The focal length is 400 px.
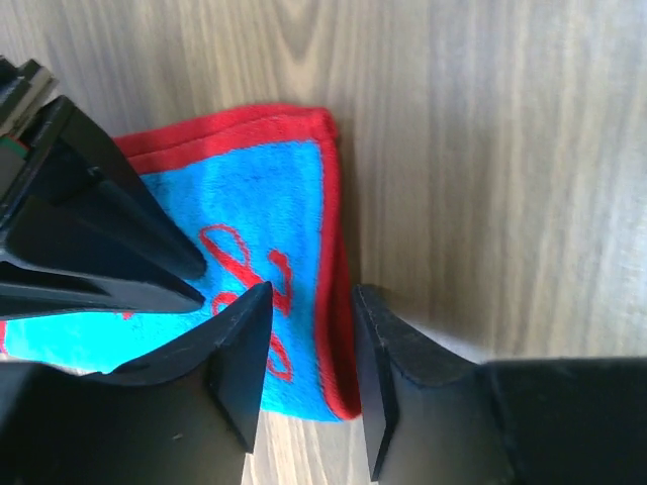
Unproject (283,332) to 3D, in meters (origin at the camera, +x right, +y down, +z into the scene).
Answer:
(-0.017, 0.033, 0.155)

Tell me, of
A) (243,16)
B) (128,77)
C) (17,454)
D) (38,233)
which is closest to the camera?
(17,454)

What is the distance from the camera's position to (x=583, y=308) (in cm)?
11.8

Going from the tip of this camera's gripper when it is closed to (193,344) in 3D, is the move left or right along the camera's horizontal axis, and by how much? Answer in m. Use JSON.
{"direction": "left", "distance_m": 0.024}

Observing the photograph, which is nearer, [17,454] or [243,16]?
[17,454]

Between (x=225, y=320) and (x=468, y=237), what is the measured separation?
0.079 metres

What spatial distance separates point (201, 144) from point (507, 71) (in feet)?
0.363

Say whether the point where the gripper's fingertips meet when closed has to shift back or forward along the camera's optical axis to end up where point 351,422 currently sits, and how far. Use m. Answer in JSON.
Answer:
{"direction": "forward", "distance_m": 0.024}

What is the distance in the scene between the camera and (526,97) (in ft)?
0.356

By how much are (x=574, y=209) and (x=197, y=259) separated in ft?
0.444

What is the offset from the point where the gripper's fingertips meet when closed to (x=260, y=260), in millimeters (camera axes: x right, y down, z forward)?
(-20, -12, 5)

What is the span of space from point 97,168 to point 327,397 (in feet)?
0.388

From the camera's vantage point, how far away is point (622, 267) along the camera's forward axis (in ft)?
0.361

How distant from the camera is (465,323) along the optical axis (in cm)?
13.6

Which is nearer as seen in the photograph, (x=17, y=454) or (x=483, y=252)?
(x=17, y=454)

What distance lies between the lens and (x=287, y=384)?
0.159 meters

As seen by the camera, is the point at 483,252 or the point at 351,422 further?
the point at 351,422

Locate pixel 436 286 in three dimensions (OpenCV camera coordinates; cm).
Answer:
(3.8, 1.3, 13.7)

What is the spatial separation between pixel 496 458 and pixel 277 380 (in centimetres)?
13.8

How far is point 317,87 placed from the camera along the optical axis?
13.5 cm

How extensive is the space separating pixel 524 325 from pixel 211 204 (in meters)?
0.121

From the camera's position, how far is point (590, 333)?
11.9 centimetres

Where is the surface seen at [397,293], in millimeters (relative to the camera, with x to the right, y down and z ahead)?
(26, 17, 144)

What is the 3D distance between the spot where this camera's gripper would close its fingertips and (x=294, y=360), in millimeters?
29

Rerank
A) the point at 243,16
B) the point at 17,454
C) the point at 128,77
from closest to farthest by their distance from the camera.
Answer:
the point at 17,454 < the point at 243,16 < the point at 128,77

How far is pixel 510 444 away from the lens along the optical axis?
0.031m

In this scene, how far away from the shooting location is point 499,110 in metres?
0.112
